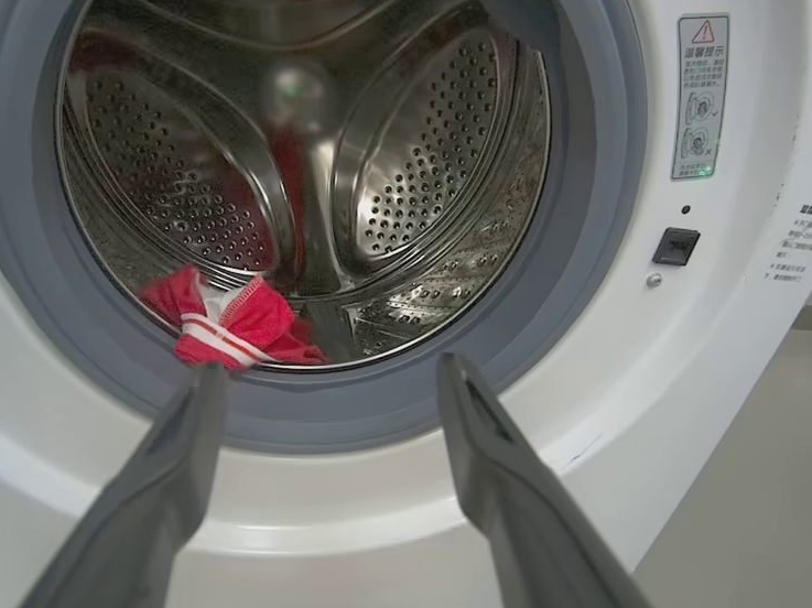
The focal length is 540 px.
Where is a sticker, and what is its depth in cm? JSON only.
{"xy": [702, 26], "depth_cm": 24.2}
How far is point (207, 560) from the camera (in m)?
0.351
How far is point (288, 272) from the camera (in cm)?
62.9
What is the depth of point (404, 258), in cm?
65.3
